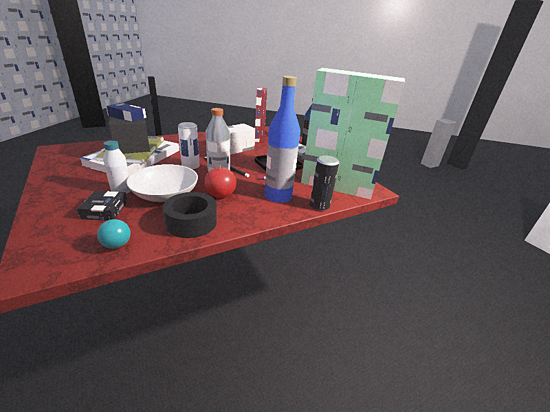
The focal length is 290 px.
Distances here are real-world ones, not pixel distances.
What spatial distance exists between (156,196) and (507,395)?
1.339 meters

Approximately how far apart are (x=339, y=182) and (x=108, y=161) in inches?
23.38

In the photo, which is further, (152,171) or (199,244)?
(152,171)

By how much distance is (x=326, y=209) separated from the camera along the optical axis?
29.44 inches

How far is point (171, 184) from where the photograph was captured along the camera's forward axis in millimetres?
799

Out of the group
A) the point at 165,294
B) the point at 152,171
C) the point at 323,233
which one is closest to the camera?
the point at 152,171

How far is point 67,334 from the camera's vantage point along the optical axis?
1097 mm

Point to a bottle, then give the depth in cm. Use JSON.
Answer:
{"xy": [115, 167], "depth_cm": 70.4}

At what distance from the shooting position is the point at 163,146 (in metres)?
0.968

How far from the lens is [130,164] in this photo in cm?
83.8

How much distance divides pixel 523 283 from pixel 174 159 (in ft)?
5.909

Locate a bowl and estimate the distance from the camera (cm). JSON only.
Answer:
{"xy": [161, 181], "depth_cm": 79.9}

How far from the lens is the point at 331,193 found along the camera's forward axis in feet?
2.396

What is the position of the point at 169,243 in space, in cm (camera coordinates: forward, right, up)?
(60.1, -21.6, -7.7)

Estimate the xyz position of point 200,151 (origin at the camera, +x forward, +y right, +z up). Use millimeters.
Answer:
(1020, -260, 190)

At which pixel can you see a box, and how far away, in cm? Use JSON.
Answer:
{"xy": [126, 112], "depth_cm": 83.2}

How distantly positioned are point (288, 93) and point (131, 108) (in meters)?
0.490

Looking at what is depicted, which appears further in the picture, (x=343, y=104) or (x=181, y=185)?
(x=181, y=185)

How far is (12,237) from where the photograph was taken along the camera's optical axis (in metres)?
0.580

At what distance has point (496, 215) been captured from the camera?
82.29 inches
